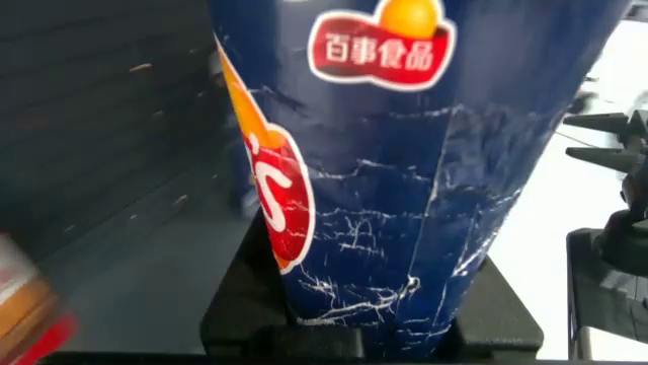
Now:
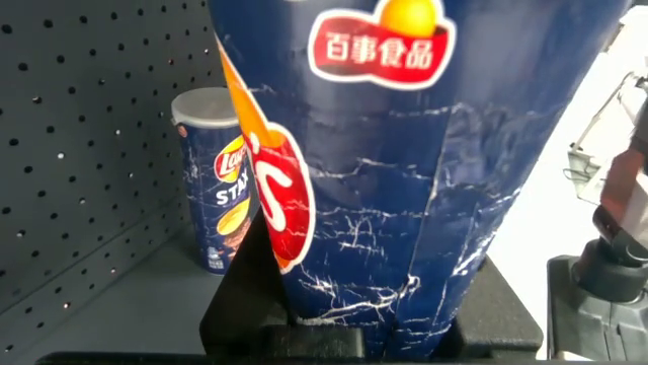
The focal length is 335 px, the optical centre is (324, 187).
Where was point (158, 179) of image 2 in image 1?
[200, 142]
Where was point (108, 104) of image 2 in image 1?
[158, 68]
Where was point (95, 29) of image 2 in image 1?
out of view
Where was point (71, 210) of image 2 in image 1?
[127, 165]
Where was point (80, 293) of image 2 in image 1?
[135, 241]
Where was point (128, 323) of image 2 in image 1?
[176, 270]
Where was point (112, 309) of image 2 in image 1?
[162, 257]
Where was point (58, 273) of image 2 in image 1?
[117, 221]
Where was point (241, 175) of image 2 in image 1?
hidden
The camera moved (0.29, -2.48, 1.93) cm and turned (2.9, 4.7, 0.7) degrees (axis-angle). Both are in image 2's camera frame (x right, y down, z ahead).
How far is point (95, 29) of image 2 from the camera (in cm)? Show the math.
Match in image 1: out of view, so can't triangulate
Estimated depth ~ 27.3 cm
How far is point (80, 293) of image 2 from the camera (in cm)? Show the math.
Match in image 1: (135, 241)
Lens distortion: small
With the camera's turn undone = (135, 241) rotated by (-2.9, -4.7, -0.7) degrees = (96, 265)
Shift in y = 265 - 293 = -28 px
Pixels from centre = 265 - 187 = 78 px
Depth = (focal length * move down - pixels from centre * move ahead) / shift = (335 * (-2.48) - 78 * 1.93) / (-28) = (-830.8 - 150.54) / (-28) = -981.34 / (-28) = 35.0 cm
